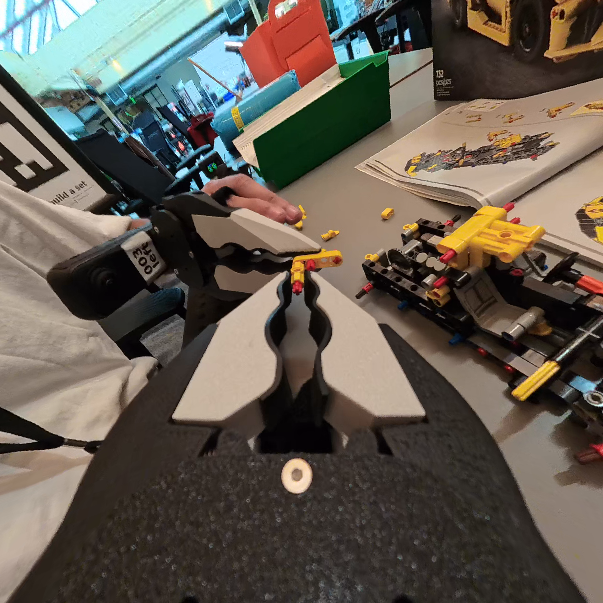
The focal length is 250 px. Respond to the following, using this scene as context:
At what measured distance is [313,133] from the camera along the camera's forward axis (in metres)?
0.47

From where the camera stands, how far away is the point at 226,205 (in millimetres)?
193

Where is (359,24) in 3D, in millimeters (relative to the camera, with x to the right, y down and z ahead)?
(274, -1303, 1188)

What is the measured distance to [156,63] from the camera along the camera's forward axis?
4.62m

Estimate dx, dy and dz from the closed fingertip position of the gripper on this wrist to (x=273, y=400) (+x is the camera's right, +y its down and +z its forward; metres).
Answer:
(-0.007, 0.043, -0.082)

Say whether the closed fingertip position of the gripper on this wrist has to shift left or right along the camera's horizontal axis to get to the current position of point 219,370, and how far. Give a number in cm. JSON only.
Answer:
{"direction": "left", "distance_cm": 2.4}

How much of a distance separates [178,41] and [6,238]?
258.37 inches

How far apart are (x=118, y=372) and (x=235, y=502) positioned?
1.068 feet

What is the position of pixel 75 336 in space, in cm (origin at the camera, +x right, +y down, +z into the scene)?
(-24.5, 3.8, 27.4)

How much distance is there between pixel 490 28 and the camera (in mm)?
333

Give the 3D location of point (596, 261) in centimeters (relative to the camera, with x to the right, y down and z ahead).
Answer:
(19.6, -2.7, 16.8)

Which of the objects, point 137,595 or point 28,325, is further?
point 28,325

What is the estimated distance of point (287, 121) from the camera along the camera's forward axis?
0.44 meters

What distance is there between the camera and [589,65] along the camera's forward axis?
0.885 feet

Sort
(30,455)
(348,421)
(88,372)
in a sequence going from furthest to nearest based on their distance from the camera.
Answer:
1. (88,372)
2. (30,455)
3. (348,421)

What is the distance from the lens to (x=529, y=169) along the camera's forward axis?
226 mm

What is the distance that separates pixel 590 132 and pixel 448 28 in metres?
0.31

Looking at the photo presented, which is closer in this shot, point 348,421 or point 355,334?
point 348,421

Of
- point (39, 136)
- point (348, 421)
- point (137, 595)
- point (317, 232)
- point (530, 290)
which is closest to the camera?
point (137, 595)

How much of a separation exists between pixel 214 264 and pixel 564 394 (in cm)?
24.0

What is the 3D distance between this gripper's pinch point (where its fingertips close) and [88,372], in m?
0.27

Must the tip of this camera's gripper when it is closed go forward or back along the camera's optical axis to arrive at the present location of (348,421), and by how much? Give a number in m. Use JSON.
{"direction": "back", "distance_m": 0.085}

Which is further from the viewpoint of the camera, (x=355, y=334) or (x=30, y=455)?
(x=30, y=455)

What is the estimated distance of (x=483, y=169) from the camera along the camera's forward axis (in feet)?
0.86

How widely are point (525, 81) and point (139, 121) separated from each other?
5355 mm

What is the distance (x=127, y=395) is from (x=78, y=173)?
0.53 m

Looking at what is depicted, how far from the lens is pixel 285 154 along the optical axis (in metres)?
0.48
